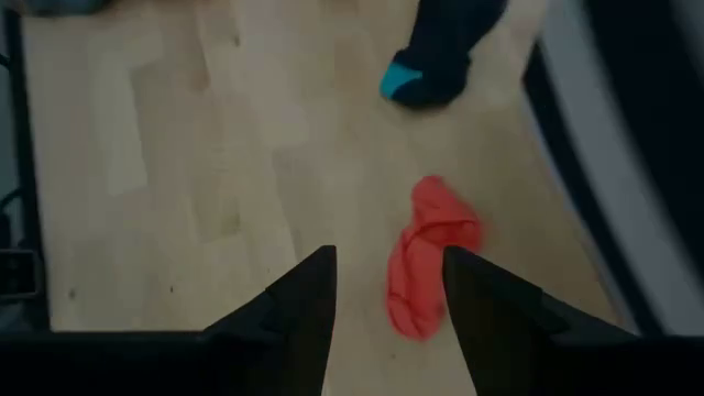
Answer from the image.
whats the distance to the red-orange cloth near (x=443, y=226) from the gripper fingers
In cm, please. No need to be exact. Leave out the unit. 20
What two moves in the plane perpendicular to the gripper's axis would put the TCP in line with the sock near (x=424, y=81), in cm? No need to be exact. 5 right; 4 up
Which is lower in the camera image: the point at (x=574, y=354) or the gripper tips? the point at (x=574, y=354)
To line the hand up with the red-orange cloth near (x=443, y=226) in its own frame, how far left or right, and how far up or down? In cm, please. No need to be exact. 6 right; 7 down
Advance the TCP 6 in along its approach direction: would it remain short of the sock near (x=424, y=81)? yes
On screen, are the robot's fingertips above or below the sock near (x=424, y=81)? below
